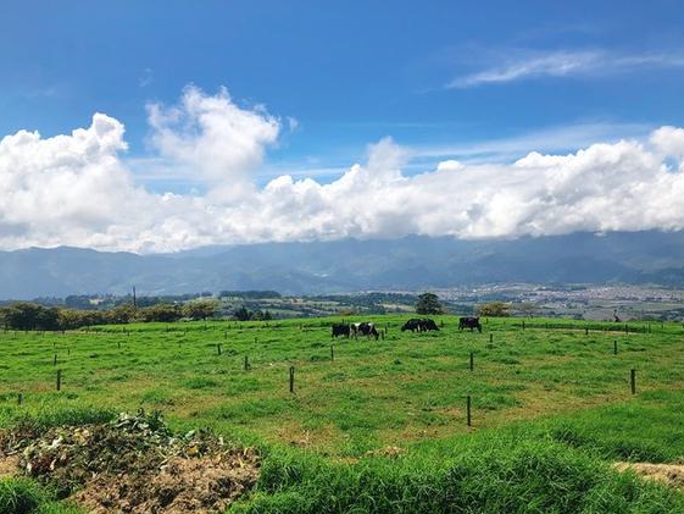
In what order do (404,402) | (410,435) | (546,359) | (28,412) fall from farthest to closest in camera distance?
(546,359), (404,402), (410,435), (28,412)

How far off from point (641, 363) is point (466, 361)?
10.1m

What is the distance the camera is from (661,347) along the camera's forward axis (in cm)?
3836

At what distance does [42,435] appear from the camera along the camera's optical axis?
11.4 metres

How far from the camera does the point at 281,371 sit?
2745 cm

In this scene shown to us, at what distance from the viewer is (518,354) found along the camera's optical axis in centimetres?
3317

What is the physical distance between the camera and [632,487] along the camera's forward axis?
8.17 meters

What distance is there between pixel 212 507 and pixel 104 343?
46.5m

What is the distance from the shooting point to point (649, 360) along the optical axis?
1231 inches

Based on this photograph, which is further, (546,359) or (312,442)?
(546,359)

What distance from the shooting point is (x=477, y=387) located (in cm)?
2256

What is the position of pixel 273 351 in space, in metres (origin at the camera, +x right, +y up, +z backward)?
(-4.93, -6.80, -36.41)

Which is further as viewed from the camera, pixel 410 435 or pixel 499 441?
pixel 410 435

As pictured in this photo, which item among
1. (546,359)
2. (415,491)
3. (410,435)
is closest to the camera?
(415,491)

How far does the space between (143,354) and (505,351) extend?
2627 centimetres

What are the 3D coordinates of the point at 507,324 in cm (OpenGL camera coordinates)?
(2103, -859, -6495)

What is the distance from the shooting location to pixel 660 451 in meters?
12.5

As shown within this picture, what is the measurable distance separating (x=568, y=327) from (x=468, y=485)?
193ft

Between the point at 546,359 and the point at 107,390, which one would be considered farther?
the point at 546,359

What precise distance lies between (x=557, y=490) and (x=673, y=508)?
5.08ft

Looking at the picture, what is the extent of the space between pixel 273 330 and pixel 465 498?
177 ft

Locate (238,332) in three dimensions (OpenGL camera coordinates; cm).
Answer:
(-1190, -873, -5787)

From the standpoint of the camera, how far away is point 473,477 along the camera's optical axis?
8297 mm
